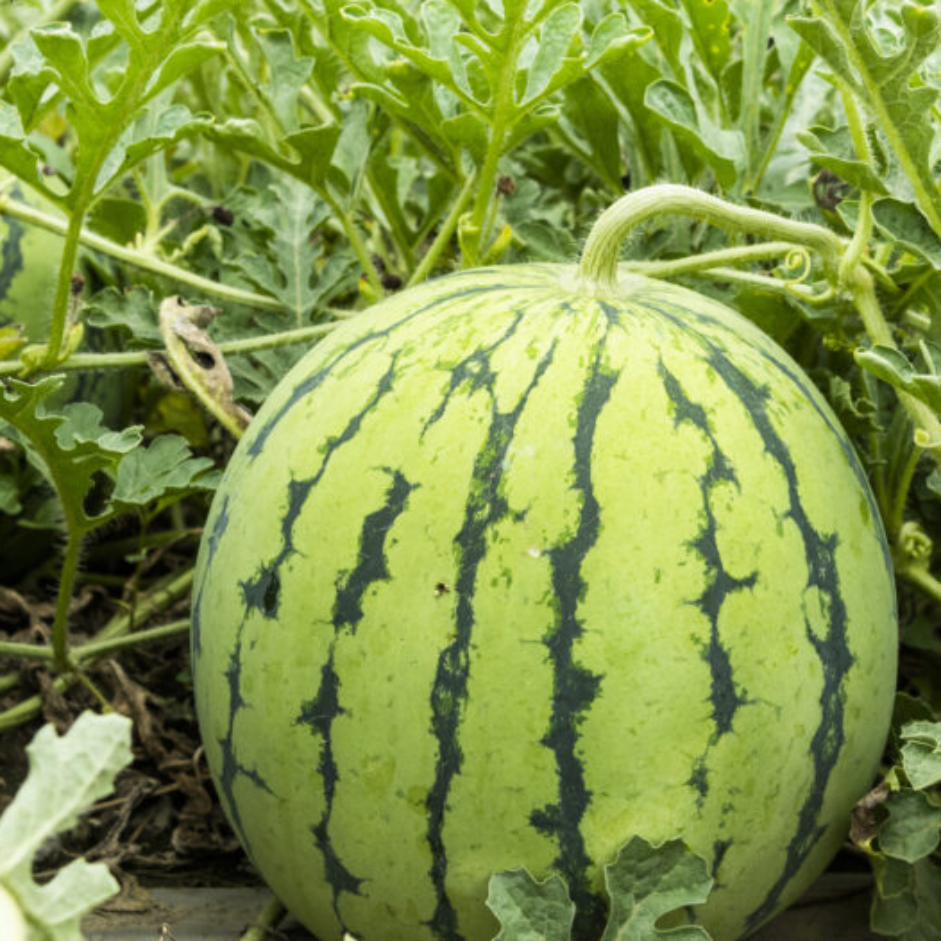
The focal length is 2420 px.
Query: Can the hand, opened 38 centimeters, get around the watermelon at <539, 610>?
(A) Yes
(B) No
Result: (A)
